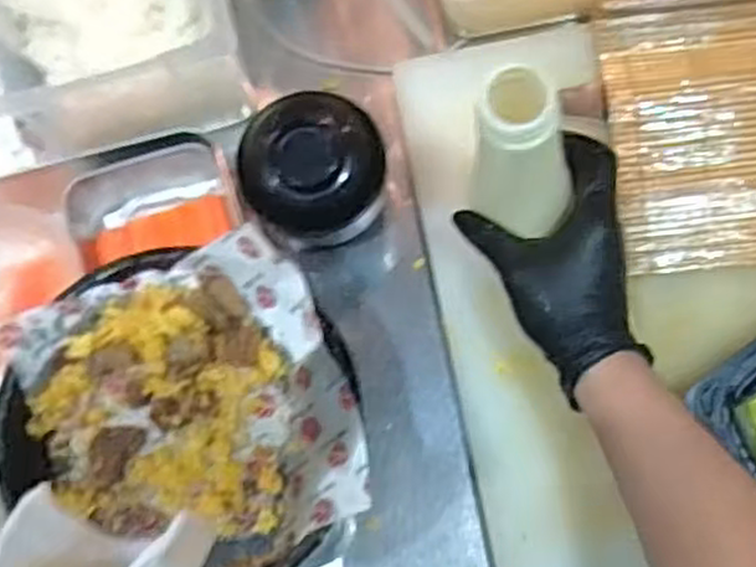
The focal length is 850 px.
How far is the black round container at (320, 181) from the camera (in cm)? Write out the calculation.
Endpoints: (311, 90), (311, 251)
Physical size ≈ 10.9 cm
Apparent size = 251 − 90 = 161 px
Distance = focal length × physical size / apparent size = 850 × 10.9 / 161 = 57.5 cm
